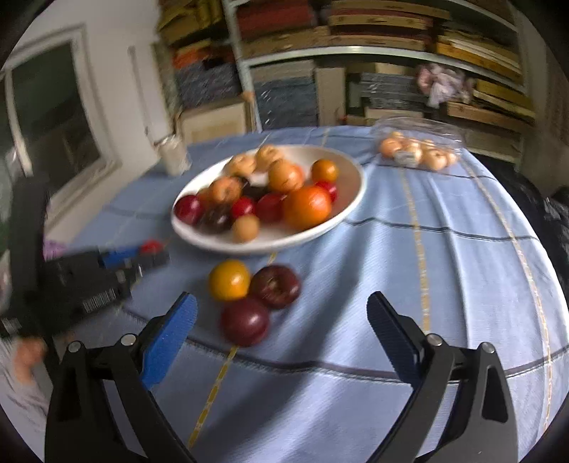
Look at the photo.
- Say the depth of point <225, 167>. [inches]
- approximately 14.1 in
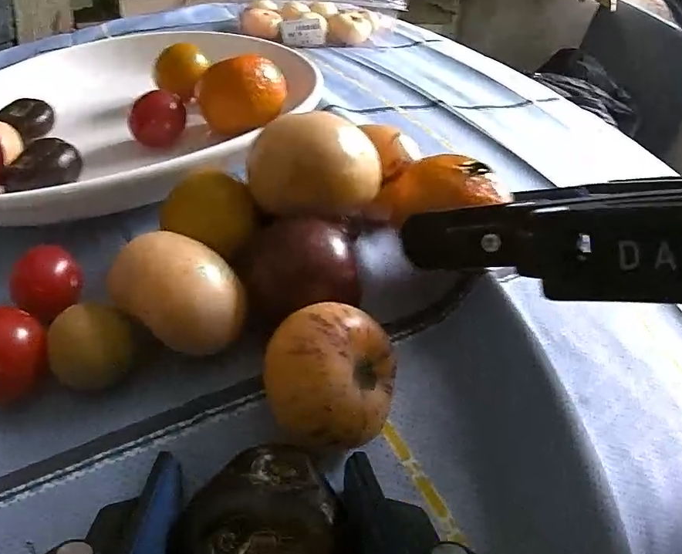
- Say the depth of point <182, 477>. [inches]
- approximately 4.6 in
